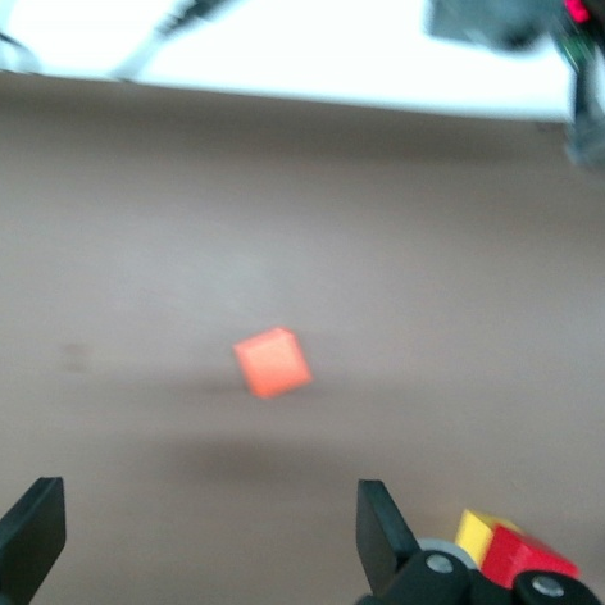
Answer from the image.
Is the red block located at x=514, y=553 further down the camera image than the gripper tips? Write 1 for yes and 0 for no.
1

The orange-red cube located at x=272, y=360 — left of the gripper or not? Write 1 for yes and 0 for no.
0

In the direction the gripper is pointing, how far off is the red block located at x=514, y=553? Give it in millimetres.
about 238 millimetres

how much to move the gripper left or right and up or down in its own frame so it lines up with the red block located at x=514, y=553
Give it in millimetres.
right by 239 millimetres, down by 171 millimetres

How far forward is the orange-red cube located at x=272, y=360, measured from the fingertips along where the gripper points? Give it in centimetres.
about 29.0 centimetres

